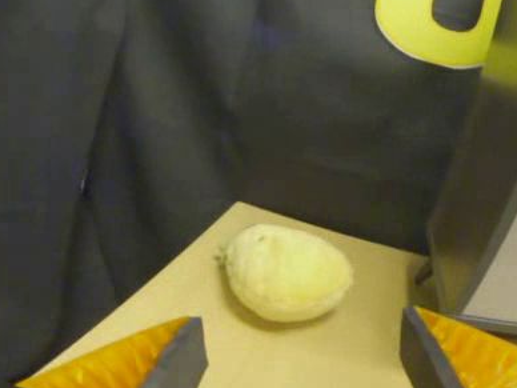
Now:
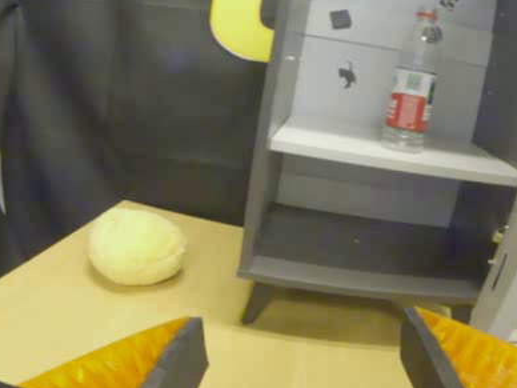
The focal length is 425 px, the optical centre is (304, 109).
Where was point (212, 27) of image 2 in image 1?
[376, 15]
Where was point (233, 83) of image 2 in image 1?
[392, 82]
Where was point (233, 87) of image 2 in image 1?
[391, 86]
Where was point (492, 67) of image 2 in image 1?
out of view
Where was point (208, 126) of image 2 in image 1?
[358, 128]
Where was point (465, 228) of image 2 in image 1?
out of view
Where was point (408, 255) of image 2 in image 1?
out of view
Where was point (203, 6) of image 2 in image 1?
out of view
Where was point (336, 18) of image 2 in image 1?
out of view
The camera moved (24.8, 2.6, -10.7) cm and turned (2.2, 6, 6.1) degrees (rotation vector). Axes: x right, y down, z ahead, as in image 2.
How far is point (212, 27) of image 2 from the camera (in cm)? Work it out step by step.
Same point in image 1: (376, 15)
Lens distortion: too large to triangulate
Estimated depth ≈ 94.7 cm
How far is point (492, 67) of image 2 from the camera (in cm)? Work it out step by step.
Same point in image 1: out of view, so can't triangulate
Estimated depth ≈ 77.5 cm
